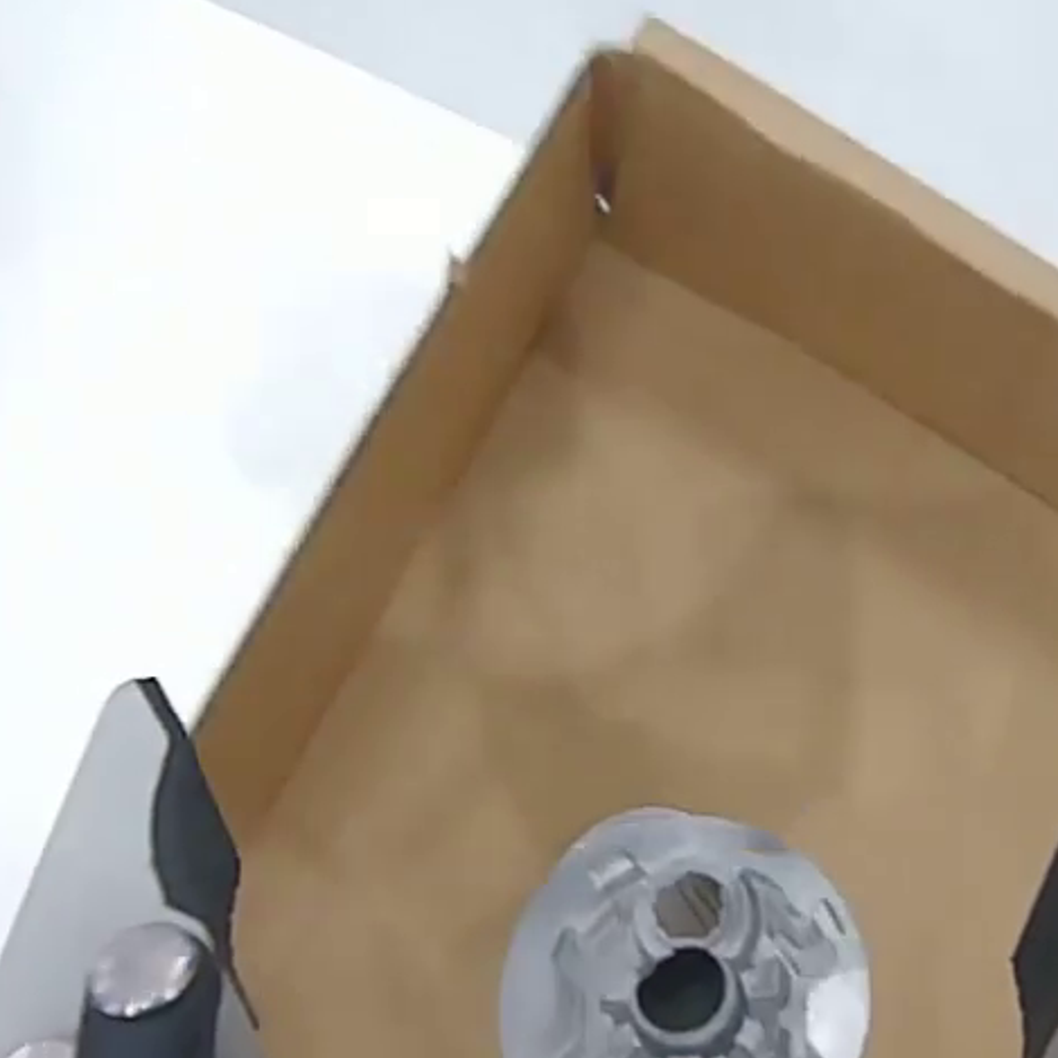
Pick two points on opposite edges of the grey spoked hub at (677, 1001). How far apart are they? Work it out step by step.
Physical span ≈ 5.7 cm
Endpoints: (508, 959), (862, 1047)
Apparent span = sqrt((862 - 508)^2 + (1047 - 959)^2) = 365 px
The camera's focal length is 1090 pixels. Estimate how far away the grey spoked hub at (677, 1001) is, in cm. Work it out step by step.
Depth = focal length * physical span / apparent span = 1090 * 5.7 / 365 = 17.0 cm
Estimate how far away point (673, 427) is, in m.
0.22
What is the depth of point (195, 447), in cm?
21.6
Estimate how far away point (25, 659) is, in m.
0.21
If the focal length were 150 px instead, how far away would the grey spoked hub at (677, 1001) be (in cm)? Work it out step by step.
Depth = focal length * physical span / apparent span = 150 * 5.7 / 365 = 2.3 cm
